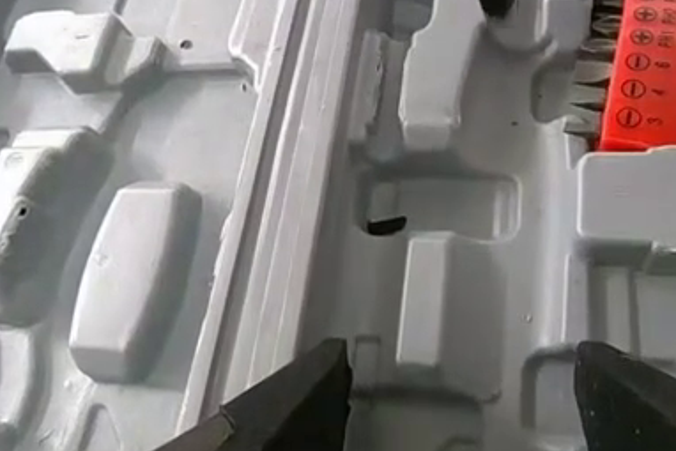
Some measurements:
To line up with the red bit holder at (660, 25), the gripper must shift right.
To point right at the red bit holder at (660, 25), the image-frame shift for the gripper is up.
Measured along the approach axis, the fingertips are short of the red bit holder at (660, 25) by 4 centimeters.
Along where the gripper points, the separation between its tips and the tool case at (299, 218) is 1 centimeter.
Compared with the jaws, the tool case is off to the left.
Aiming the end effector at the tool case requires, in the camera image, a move up.
